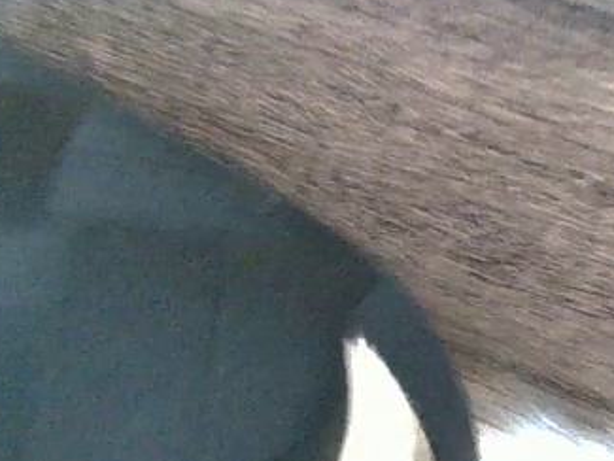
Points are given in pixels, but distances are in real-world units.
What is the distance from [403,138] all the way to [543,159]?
0.067 feet

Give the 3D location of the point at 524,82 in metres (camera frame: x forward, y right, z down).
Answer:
(0.092, 0.028, -0.019)

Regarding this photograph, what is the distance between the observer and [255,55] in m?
0.12

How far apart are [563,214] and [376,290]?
3.1 cm

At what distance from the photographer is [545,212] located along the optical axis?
94mm

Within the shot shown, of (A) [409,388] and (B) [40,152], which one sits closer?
(A) [409,388]

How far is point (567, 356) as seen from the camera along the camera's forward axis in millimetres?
98

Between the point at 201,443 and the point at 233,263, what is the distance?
0.108 feet

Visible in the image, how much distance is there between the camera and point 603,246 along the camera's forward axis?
0.299 feet

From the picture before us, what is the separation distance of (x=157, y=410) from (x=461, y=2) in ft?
0.28

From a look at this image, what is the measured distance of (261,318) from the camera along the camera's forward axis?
0.12m

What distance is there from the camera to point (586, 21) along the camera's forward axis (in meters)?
0.09

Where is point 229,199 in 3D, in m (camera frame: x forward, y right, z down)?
(0.122, -0.012, -0.005)

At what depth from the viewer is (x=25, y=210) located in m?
0.14

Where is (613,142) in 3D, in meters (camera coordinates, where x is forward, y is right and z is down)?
(0.087, 0.038, -0.011)

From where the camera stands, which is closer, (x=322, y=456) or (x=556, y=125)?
(x=556, y=125)

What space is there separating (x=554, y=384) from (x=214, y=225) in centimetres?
5.9

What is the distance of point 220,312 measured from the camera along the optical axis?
4.93 inches

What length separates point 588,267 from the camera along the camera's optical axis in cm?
9.3

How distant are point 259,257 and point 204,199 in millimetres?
14

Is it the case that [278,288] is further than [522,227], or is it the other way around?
[278,288]
